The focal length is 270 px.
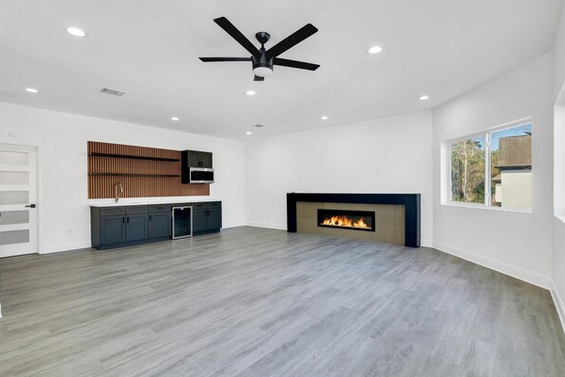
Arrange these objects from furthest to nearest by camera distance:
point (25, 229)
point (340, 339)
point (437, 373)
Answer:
1. point (25, 229)
2. point (340, 339)
3. point (437, 373)

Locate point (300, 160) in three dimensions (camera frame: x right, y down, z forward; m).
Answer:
(0.52, -0.80, 7.81)

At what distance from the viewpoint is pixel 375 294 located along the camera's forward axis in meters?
3.17

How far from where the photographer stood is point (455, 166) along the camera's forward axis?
5.04m

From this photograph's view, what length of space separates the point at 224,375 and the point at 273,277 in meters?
1.97

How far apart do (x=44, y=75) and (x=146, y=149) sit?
124 inches

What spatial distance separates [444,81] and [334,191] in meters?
3.65

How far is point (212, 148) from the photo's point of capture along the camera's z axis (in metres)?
8.40

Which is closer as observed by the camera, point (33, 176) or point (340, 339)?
point (340, 339)

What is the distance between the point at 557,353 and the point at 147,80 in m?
5.27

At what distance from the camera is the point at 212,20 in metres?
2.52

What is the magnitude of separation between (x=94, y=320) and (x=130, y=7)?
2893 mm

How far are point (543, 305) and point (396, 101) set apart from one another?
3.58 meters

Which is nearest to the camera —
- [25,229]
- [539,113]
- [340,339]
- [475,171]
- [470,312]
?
[340,339]

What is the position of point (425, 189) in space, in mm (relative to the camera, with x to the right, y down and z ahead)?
(2947, 20, 5574)

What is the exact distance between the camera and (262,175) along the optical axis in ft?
28.8

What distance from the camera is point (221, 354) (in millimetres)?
2105

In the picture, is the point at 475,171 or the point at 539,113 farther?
the point at 475,171

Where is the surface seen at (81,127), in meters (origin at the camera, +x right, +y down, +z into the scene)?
(-4.29, -1.31, 5.96)

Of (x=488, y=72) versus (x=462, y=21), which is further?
(x=488, y=72)

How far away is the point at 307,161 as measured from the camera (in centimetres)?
764

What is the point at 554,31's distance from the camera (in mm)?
2724

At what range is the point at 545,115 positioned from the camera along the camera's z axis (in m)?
3.20
